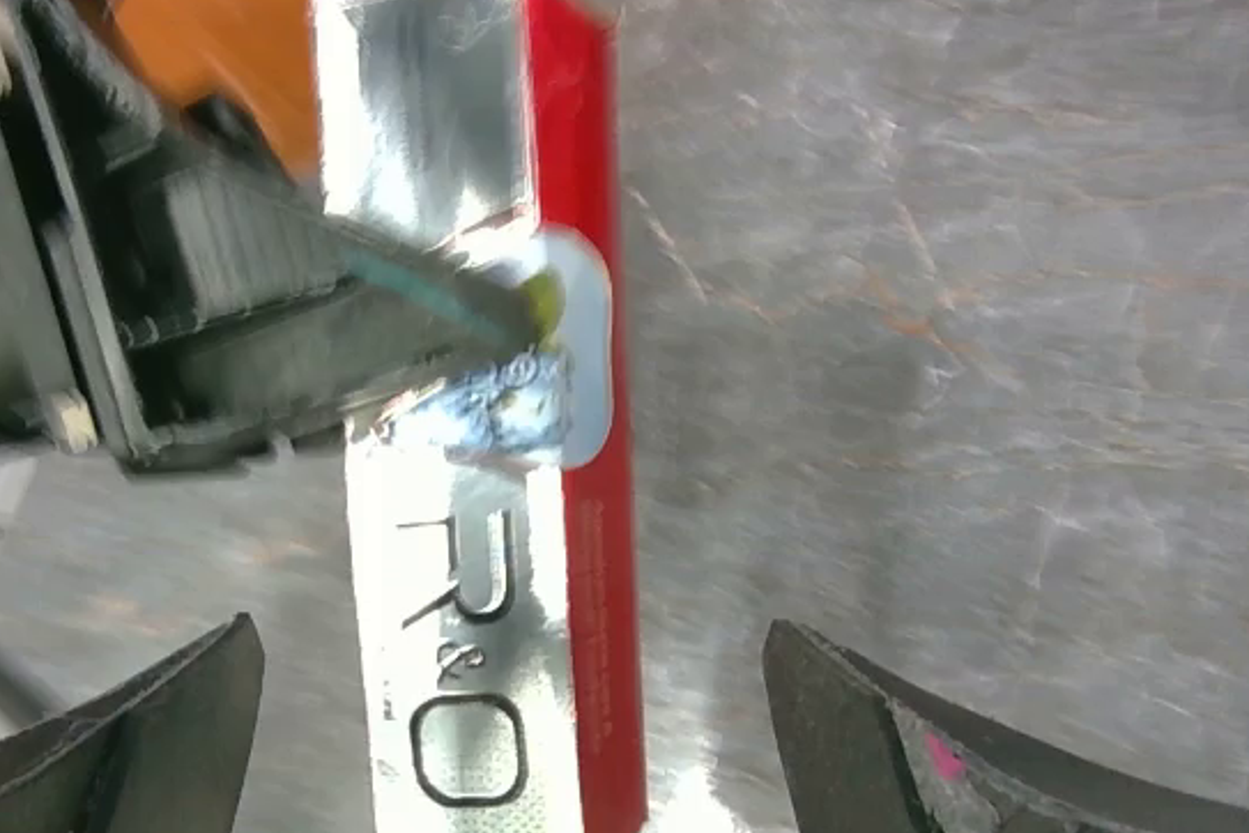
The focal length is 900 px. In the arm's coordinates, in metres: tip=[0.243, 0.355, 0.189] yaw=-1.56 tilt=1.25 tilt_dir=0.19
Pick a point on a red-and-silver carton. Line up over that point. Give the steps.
Red-and-silver carton: pixel (465, 79)
Going straight down, the gripper lands at: (611, 680)
Error right in the picture: about -0.005 m
Error up in the picture: about 0.115 m
Picture right, in the arm's axes = (cos(yaw), sin(yaw)) = (cos(-1.56), sin(-1.56)) = (0.011, -1.000)
Picture up, in the arm's axes = (-sin(yaw), cos(yaw)) = (1.000, 0.011)
Move = error right * picture right + error up * picture up = -0.005 * (0.011, -1.000) + 0.115 * (1.000, 0.011) = (0.115, 0.006) m
Target = tip + move = (0.243, 0.355) + (0.115, 0.006) = (0.358, 0.361) m
Distance to move = sqrt(0.115^2 + 0.006^2) = 0.115 m
Lined up to begin with (within 0.02 m)? 0.115 >= 0.02, so no
